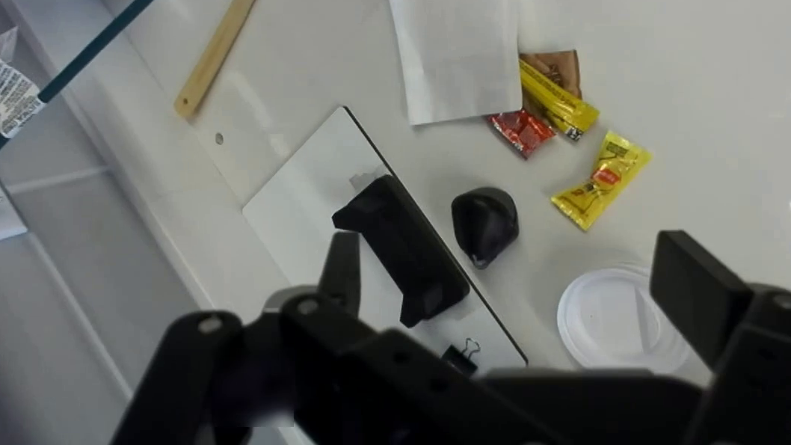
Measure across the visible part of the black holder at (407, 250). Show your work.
Actual size ≈ 13.4 cm
Edges: (360, 192), (443, 312)
Size in the image = √((443 − 360)² + (312 − 192)²) = 146 px
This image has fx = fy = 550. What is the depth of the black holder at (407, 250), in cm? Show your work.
Depth = focal length × actual size ÷ size in the image = 550 × 13.4 ÷ 146 = 50.5 cm
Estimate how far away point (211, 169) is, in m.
0.636
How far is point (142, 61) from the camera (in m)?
0.661
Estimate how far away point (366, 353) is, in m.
0.092
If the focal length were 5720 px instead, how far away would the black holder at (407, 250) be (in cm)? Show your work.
Depth = focal length × actual size ÷ size in the image = 5720 × 13.4 ÷ 146 = 525.0 cm
